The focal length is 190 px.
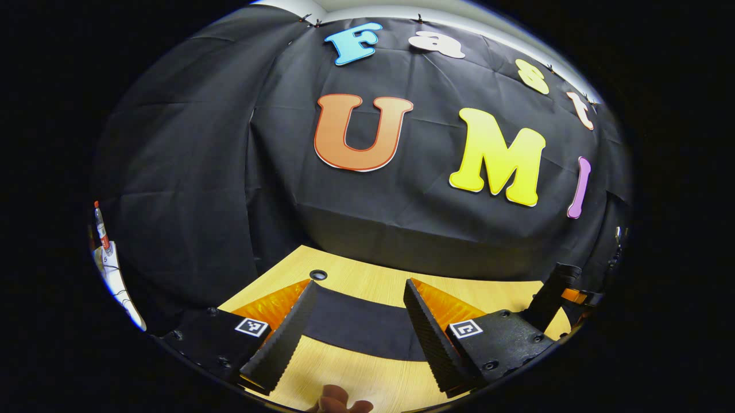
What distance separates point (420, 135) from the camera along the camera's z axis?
0.494 metres

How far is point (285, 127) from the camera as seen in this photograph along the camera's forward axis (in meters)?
0.573

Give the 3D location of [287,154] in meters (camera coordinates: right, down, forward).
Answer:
(-0.287, -0.230, 0.594)

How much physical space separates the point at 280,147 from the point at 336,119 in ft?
0.777

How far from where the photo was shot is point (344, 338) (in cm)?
29.3

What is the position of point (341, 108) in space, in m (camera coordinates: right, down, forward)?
(-0.087, -0.395, 0.539)

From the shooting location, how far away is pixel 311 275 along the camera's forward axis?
1.665 ft

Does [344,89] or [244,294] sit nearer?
[244,294]

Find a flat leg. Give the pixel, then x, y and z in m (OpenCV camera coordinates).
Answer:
(356, 324), at (-0.022, 0.294, 0.340)

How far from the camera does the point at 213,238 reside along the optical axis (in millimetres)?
552

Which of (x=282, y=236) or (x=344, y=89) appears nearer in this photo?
(x=344, y=89)

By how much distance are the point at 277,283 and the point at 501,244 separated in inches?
28.73

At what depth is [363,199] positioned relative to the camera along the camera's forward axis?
0.569m

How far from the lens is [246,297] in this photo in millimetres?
349

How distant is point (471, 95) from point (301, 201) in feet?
2.378

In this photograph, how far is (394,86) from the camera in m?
0.489

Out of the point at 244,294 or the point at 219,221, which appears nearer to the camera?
the point at 244,294

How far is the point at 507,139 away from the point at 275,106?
0.857m
